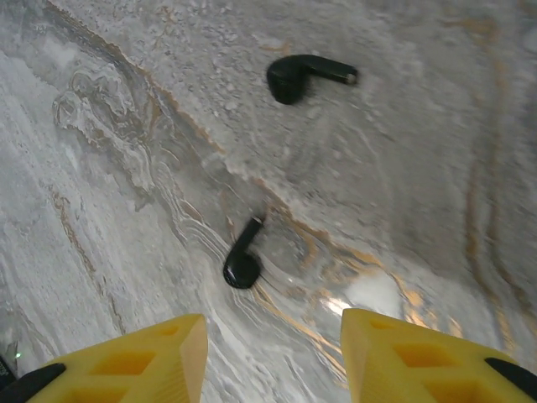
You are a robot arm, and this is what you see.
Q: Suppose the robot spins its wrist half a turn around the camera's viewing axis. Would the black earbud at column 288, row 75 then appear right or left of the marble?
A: left
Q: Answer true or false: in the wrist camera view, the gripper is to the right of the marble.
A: true
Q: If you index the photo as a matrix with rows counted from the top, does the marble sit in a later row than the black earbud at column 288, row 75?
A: yes
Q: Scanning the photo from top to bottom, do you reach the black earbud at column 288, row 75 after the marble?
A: no
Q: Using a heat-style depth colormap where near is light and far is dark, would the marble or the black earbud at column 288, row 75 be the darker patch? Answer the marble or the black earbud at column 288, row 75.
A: the marble
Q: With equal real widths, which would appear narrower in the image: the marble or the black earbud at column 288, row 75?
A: the marble
